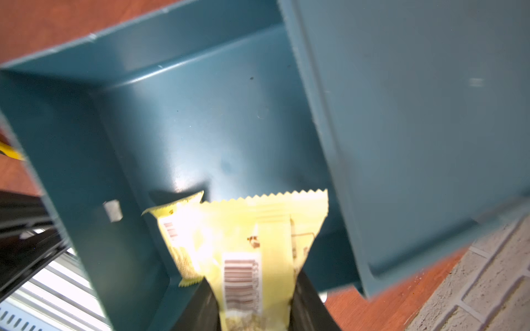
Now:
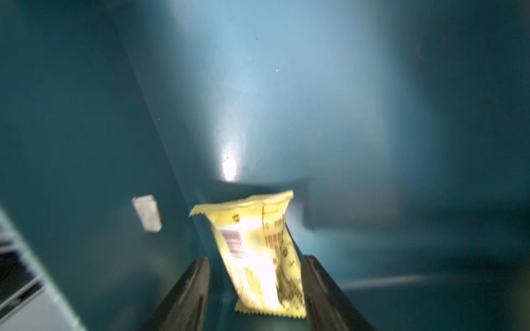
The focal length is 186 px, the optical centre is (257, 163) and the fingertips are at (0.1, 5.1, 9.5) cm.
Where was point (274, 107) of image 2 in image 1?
[191, 146]
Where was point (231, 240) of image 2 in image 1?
[169, 228]
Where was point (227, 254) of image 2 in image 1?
[169, 239]
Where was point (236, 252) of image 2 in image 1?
[173, 236]
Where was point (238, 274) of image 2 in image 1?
[177, 253]
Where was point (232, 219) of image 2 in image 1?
[169, 213]
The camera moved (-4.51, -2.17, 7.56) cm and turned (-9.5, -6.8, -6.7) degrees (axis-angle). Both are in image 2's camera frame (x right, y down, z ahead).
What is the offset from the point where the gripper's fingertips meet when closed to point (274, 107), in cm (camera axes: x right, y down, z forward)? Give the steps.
In image 1: (191, 146)
Lens distortion: small
Corrected for the turn = (191, 146) rotated by (9.5, 6.8, 6.7) degrees = (217, 109)
Disparity in x = 217 - 274 = -57 px
Pixels from centre = 217 - 257 = -40 px
Depth = (focal length × move right - pixels from centre × move ahead) / disparity = (186 × (-4.51) - (-40) × 7.56) / (-57) = (-838.86 - (-302.4)) / (-57) = -536.46 / (-57) = 9.4 cm
Right of the camera ≈ 0.9 cm
Down from the camera ≈ -2.6 cm
From the fingertips = (right, down, depth) - fingertips = (0.9, -2.6, 9.4) - (0.1, 5.1, 9.5) = (0.8, -7.7, -0.1) cm
Would the fingertips close on that exact spot? no
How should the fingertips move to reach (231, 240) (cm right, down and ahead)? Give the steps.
In image 1: (169, 228)
Lens distortion: small
Corrected for the turn = (169, 228) rotated by (9.5, 6.8, 6.7) degrees = (193, 184)
Disparity in y = 184 - 240 = -56 px
Pixels from centre = 184 - 163 = 21 px
Depth = (focal length × move down - pixels from centre × move ahead) / disparity = (186 × (-2.17) - 21 × 7.56) / (-56) = (-403.62 - 158.76) / (-56) = -562.38 / (-56) = 10.0 cm
Right of the camera ≈ -1.4 cm
Down from the camera ≈ 3.9 cm
From the fingertips = (right, down, depth) - fingertips = (-1.4, 3.9, 10.0) - (0.1, 5.1, 9.5) = (-1.5, -1.2, 0.5) cm
Would the fingertips close on that exact spot? maybe
